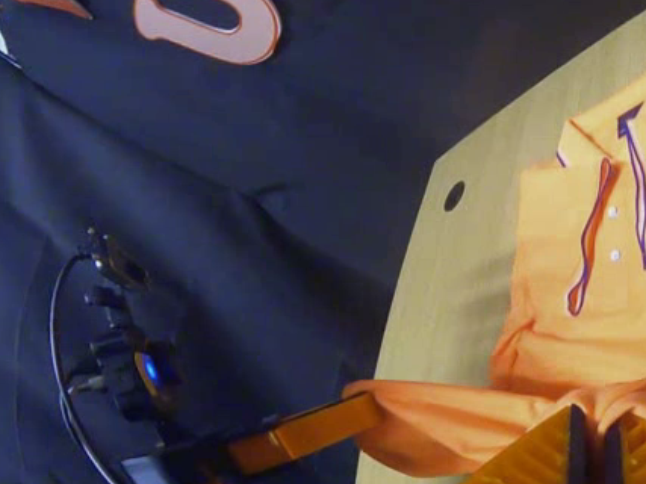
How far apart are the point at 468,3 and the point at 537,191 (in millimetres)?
283

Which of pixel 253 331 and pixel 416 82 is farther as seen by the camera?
pixel 253 331

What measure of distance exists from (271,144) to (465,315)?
2.022 feet

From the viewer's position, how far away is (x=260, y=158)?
1.029 metres

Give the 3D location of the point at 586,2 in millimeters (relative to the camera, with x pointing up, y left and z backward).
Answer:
(324, -274, -441)

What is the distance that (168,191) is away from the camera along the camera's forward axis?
116.1cm

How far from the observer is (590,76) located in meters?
0.480

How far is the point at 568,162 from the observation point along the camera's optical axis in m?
0.429

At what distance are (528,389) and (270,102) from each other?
28.61 inches

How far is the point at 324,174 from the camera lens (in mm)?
1038

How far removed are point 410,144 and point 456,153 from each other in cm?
11.4

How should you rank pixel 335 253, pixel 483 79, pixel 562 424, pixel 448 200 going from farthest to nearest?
pixel 335 253
pixel 448 200
pixel 483 79
pixel 562 424

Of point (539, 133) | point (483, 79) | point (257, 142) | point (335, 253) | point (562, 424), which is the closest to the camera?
point (562, 424)

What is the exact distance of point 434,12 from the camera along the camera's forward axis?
0.545 meters

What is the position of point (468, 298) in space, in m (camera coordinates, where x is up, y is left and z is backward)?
(-0.075, -0.165, -0.538)

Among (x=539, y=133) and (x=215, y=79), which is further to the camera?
(x=215, y=79)

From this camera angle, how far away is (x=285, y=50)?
0.721 metres

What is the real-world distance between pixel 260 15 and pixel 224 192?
58.5cm

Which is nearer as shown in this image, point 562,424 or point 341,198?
point 562,424

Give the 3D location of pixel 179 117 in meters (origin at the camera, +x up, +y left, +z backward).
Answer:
(0.269, 0.330, -0.976)

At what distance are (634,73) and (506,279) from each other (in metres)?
0.285

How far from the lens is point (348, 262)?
1.163 m

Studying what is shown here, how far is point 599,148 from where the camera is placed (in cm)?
39.3
